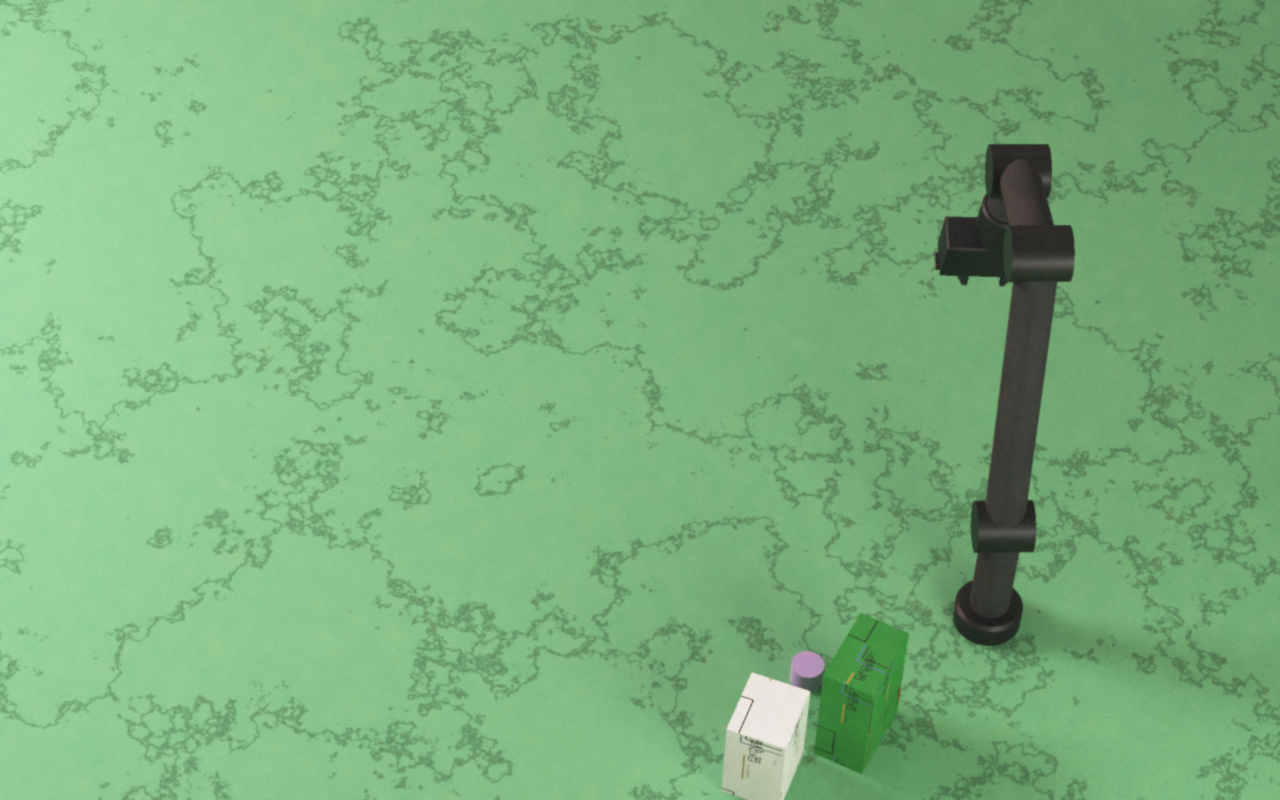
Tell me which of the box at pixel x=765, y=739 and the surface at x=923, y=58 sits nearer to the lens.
the box at pixel x=765, y=739

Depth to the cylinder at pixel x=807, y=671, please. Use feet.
about 11.9 ft

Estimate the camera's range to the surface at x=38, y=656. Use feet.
about 11.9 ft

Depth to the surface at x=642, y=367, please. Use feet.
about 13.0 ft

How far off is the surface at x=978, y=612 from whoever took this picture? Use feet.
about 12.0 ft

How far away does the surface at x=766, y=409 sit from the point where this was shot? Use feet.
about 12.8 ft

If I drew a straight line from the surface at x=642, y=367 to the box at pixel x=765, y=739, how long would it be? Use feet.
about 2.2 ft

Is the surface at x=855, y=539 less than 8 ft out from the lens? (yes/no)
no

